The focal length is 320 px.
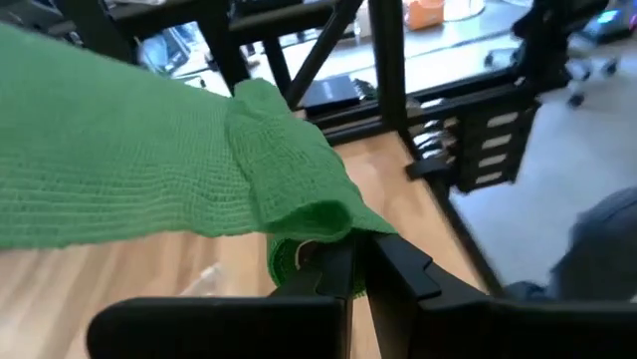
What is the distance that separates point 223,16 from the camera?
75.0 centimetres

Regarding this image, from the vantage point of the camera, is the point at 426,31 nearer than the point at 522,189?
No

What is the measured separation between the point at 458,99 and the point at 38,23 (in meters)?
2.131

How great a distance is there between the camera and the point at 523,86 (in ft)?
1.630

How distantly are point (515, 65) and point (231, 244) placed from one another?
523mm

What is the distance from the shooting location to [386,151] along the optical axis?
491 millimetres

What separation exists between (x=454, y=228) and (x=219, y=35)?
702mm

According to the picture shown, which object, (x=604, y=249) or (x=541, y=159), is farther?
(x=541, y=159)

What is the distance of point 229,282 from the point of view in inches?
15.12

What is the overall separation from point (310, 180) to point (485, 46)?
8.638 ft

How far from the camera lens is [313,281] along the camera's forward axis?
66 mm

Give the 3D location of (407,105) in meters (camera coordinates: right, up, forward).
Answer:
(0.135, 0.122, 0.505)

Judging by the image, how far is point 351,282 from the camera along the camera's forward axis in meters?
0.069

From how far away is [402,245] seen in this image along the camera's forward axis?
0.275 ft

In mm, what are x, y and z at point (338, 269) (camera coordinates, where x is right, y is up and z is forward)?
(4, -19, 71)

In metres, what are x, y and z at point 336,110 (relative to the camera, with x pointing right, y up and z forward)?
(0.027, 0.129, 0.571)

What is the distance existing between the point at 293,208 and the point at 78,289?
47.3cm

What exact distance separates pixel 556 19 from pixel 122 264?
682mm

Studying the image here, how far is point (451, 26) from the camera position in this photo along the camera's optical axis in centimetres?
263.8

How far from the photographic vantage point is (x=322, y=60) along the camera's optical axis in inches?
17.22

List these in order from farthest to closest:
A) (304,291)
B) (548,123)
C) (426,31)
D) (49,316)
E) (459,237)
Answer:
(426,31), (548,123), (49,316), (459,237), (304,291)

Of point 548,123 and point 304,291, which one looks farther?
point 548,123

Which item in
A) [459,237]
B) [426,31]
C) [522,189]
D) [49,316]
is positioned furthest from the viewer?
[426,31]
